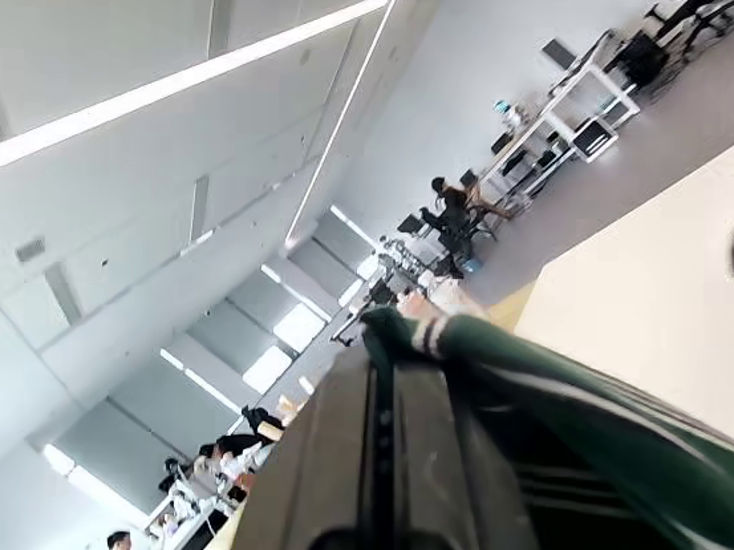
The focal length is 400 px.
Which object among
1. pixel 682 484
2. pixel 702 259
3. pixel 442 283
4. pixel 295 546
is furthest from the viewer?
pixel 442 283

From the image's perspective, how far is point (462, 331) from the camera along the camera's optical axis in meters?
0.09

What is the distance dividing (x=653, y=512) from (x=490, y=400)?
0.04 metres

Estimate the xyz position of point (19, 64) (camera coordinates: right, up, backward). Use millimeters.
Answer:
(-1593, 959, -1937)

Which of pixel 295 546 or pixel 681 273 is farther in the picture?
pixel 681 273

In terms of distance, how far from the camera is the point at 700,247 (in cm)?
49.5

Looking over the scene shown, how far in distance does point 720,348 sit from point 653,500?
393 millimetres

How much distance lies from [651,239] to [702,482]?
64.4cm

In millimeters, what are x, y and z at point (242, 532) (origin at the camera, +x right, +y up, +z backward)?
(-19, -40, -59)

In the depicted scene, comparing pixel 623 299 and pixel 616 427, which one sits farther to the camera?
pixel 623 299

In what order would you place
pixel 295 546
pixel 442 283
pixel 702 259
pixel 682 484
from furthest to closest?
pixel 442 283 > pixel 702 259 > pixel 682 484 > pixel 295 546

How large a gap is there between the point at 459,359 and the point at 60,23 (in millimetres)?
2631

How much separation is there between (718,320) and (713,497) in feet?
1.38

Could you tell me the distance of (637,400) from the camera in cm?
8.2

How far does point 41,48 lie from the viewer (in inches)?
77.41

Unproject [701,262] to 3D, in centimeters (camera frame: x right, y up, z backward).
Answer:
(39.8, 1.5, -47.5)

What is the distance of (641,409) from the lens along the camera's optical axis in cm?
8.0

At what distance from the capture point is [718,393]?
0.33m

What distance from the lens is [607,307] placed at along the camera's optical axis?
0.56 meters

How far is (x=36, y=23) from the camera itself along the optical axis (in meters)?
1.88

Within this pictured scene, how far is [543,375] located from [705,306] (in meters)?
0.46

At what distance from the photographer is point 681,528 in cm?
7.4
